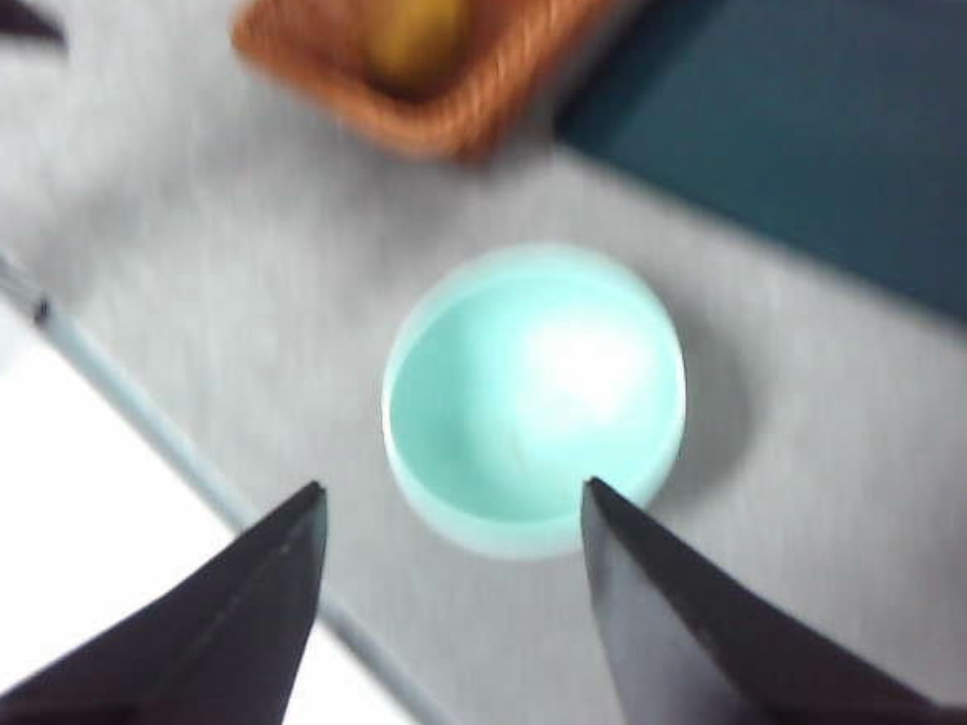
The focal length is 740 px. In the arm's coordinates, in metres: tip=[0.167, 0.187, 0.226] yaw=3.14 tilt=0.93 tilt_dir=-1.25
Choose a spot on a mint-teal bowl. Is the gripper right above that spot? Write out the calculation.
Mint-teal bowl: at (534, 381)
Where the gripper would land: (652, 634)
Error right in the image: about -0.039 m
Error up in the image: about 0.111 m
Image right, in the arm's axes = (cos(yaw), sin(yaw)) = (cos(3.14), sin(3.14)) = (-1.000, 0.002)
Image up, in the arm's axes = (-sin(yaw), cos(yaw)) = (-0.002, -1.000)
Move = error right * image right + error up * image up = -0.039 * (-1.000, 0.002) + 0.111 * (-0.002, -1.000) = (0.039, -0.111) m
New position = tip + move = (0.167, 0.187) + (0.039, -0.111) = (0.206, 0.076) m
Length of the move = sqrt(0.039^2 + (-0.111)^2) = 0.118 m
Lined up (within 0.02 m)? 0.118 >= 0.02, so no
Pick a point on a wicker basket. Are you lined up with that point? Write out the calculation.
Wicker basket: at (497, 75)
Where the gripper would land: (652, 634)
Error right in the image: about -0.030 m
Error up in the image: about 0.239 m
Image right, in the arm's axes = (cos(yaw), sin(yaw)) = (cos(3.14), sin(3.14)) = (-1.000, 0.002)
Image up, in the arm's axes = (-sin(yaw), cos(yaw)) = (-0.002, -1.000)
Move = error right * image right + error up * image up = -0.030 * (-1.000, 0.002) + 0.239 * (-0.002, -1.000) = (0.030, -0.239) m
New position = tip + move = (0.167, 0.187) + (0.030, -0.239) = (0.197, -0.052) m
Length of the move = sqrt(0.030^2 + (-0.239)^2) = 0.241 m
Lined up (within 0.02 m)? 0.241 >= 0.02, so no
